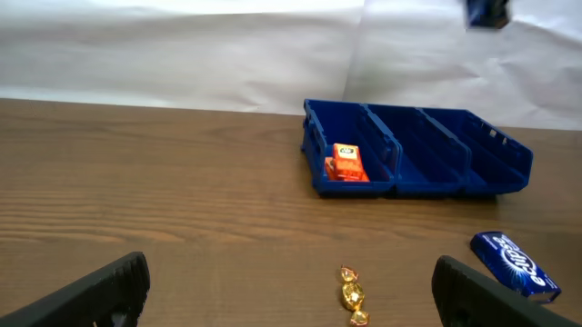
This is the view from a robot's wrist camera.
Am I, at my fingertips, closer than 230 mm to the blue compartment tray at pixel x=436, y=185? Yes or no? No.
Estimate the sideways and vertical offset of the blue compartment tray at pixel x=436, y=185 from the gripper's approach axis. 186 mm to the right, 127 mm down.
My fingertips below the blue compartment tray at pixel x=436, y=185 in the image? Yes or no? Yes.
